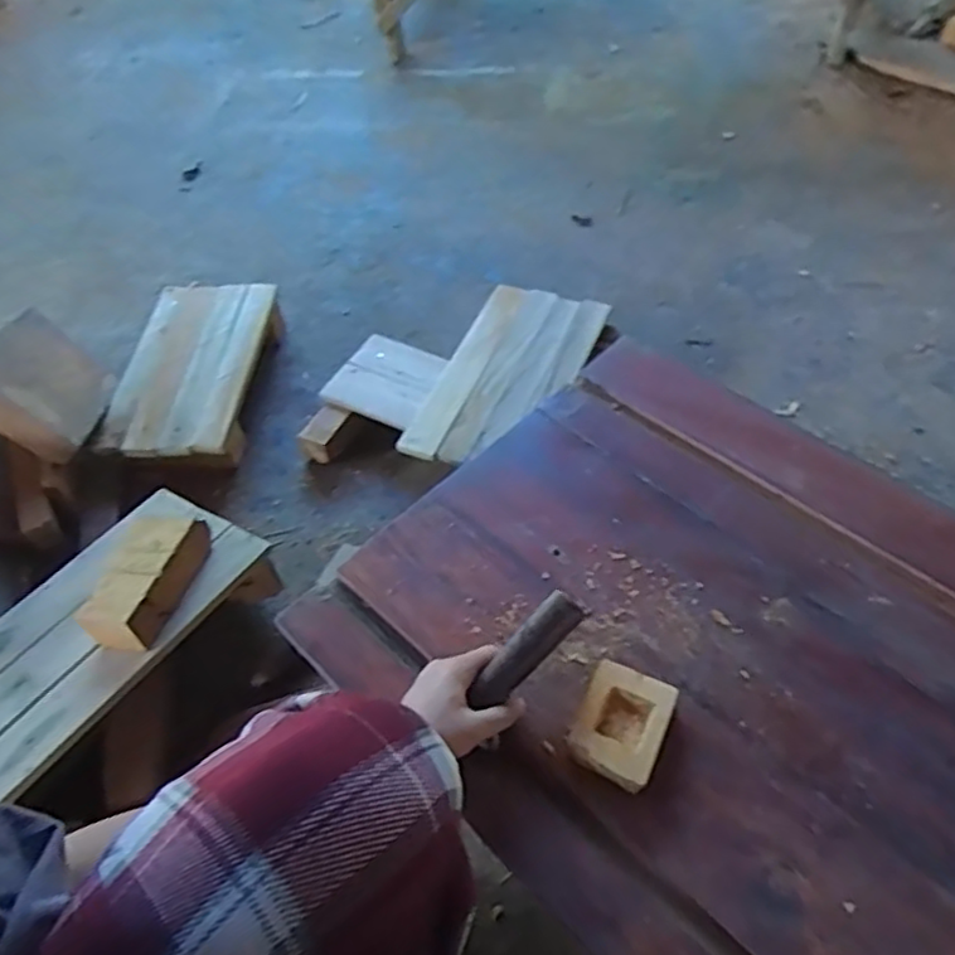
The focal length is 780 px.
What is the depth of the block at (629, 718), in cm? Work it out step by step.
Opposite edges: (643, 674), (599, 774)
Physical span ≈ 8.6 cm
Span in pixels = √((643 − 599)² + (774 − 674)²) = 109 px
Depth = focal length × physical span ÷ span in pixels = 780 × 8.6 ÷ 109 = 61.5 cm
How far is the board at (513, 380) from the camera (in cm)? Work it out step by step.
Opposite edges: (396, 448), (610, 308)
Physical span ≈ 33.8 cm
Span in pixels = √((610 − 396)² + (448 − 308)²) = 256 px
Depth = focal length × physical span ÷ span in pixels = 780 × 33.8 ÷ 256 = 103.0 cm
